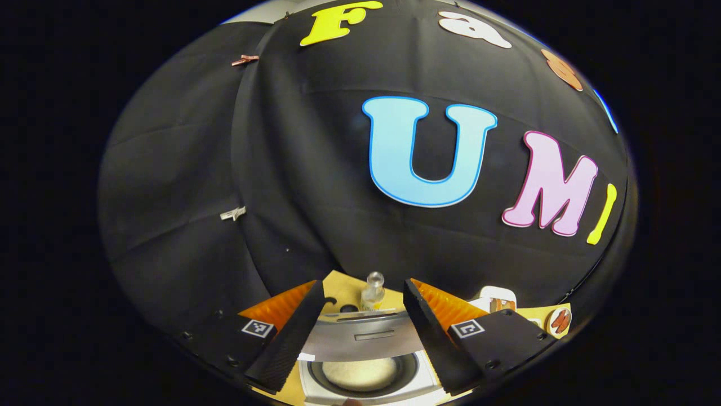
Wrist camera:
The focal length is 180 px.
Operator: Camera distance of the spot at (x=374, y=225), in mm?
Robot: 525 mm
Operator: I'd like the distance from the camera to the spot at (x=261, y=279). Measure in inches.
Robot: 28.1 in
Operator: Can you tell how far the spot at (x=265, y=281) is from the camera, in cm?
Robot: 71.0 cm
